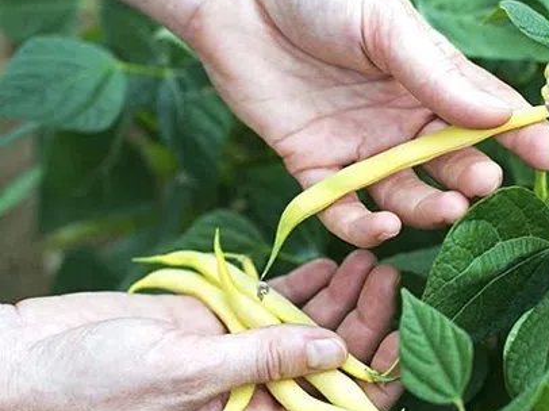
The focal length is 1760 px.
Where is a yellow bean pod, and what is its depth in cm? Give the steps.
Position in the image: (387, 168)
Endpoints: (279, 222), (541, 106)
Size in pixels = √((541 − 279)² + (222 − 106)²) = 287 px
Physical size ≈ 11.9 cm
Distance = focal length × physical size / size in pixels = 1760 × 11.9 / 287 = 73.0 cm
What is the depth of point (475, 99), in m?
0.714
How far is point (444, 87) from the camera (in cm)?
72.2
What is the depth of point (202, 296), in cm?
77.9
